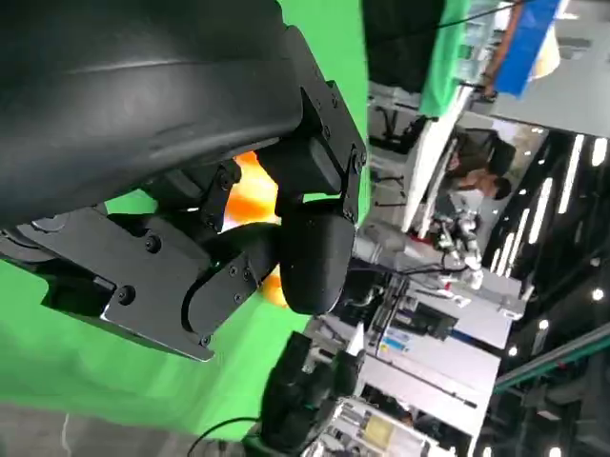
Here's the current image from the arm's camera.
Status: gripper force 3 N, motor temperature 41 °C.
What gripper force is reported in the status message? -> The reported gripper force is 3 N.
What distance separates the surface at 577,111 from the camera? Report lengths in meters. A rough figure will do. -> It's about 1.2 meters away.
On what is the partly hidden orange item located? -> The orange item is on the green surface.
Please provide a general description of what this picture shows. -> The picture shows a black robotic gripper close to the camera above a bright green surface, with an orange object partly hidden behind it and a cluttered indoor workspace in the background.
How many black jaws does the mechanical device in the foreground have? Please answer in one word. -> Two
